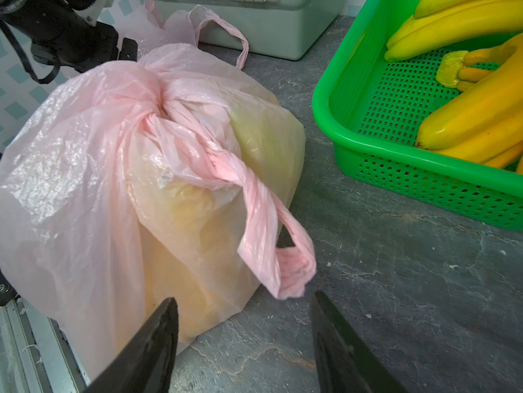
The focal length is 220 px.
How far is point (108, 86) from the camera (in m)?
0.131
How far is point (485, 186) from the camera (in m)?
0.166
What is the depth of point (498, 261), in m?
0.209
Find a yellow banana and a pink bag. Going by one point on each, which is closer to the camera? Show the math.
Yellow banana: at (493, 100), depth ≈ 18.9 cm
Pink bag: at (131, 210), depth ≈ 12.7 cm
Comparison: 12.7 < 18.9
Answer: pink bag
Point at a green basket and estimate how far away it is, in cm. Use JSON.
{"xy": [375, 99], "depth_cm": 34.1}
